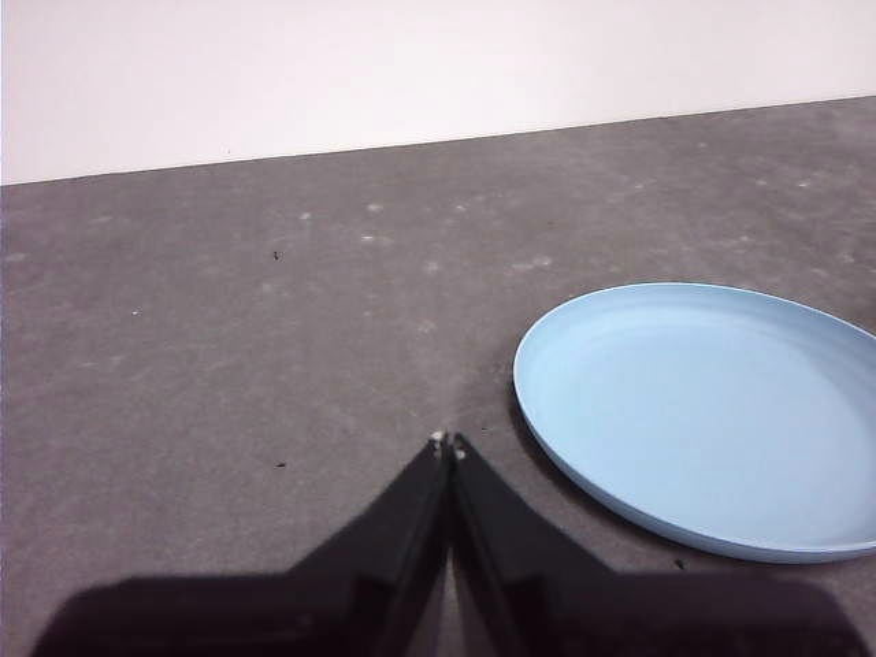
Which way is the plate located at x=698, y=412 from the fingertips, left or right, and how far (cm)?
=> Right by 12.8 centimetres
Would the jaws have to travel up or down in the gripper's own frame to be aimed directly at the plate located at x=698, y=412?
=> Down
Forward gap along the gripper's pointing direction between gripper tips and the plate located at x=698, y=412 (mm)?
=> Roughly 169 millimetres
